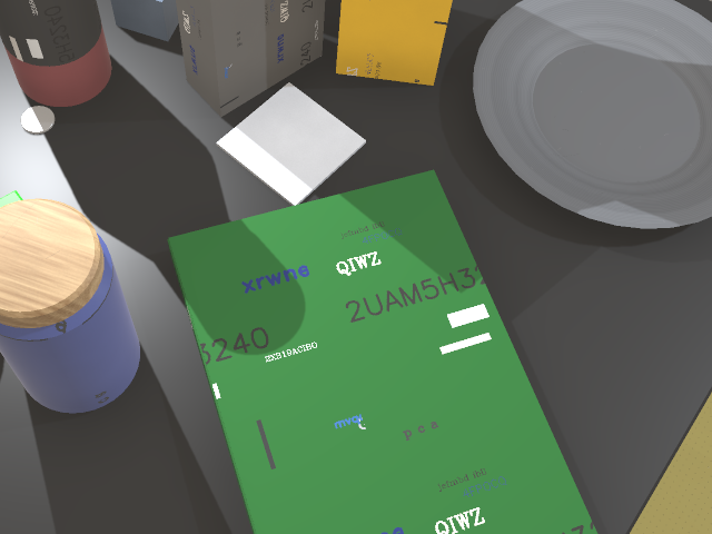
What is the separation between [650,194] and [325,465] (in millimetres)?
275

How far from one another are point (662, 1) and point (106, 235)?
0.416 meters

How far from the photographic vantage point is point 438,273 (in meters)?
0.551

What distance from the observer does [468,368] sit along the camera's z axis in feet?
1.720

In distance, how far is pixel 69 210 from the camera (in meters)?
0.436

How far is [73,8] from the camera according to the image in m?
0.549

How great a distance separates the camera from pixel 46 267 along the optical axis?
422 mm

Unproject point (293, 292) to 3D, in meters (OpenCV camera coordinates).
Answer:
(-0.036, 0.014, 0.539)

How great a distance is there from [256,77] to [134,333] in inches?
7.64

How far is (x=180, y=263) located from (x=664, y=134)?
0.331 meters

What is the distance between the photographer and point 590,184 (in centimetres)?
60.4

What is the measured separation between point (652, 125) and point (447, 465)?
28.6 centimetres

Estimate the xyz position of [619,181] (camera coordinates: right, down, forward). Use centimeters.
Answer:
(17.0, -5.5, 61.1)

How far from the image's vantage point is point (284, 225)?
21.99 inches

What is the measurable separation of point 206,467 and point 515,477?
165 millimetres

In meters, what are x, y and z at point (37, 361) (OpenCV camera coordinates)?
(-0.149, 0.044, 0.449)

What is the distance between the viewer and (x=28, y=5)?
20.92 inches

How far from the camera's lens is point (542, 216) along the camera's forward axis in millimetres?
600
